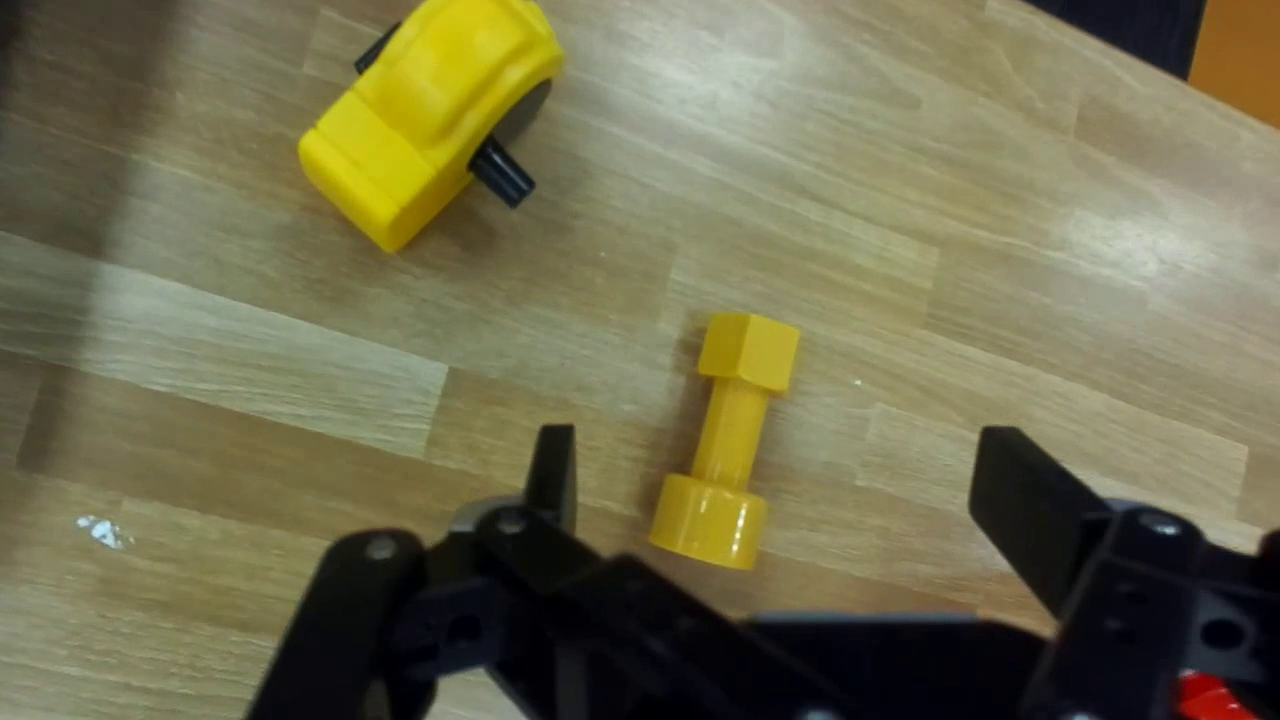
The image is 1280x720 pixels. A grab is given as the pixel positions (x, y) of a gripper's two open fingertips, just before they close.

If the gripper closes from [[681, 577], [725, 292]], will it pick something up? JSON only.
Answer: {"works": true}

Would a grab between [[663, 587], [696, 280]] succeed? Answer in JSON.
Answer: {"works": true}

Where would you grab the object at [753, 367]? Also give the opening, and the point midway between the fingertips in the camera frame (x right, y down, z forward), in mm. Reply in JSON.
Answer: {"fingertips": [[656, 421], [775, 448]], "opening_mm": 37, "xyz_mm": [23, 21, 214]}

